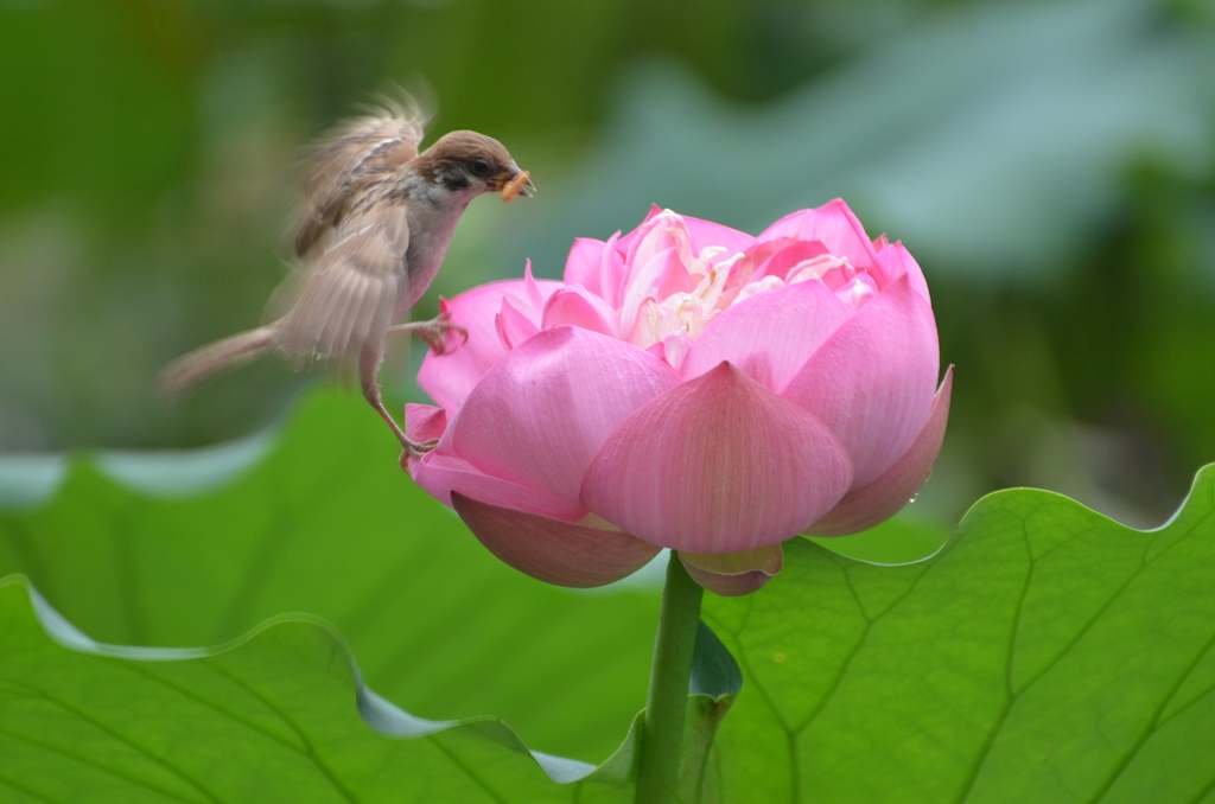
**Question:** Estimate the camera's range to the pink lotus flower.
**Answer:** 29.4 inches.

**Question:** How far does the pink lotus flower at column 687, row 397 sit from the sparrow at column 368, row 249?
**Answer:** 5.4 inches.

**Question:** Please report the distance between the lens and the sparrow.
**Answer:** 32.6 inches.

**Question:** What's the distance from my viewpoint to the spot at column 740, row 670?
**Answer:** 33.2 inches.

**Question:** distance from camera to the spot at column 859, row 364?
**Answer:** 29.3 inches.

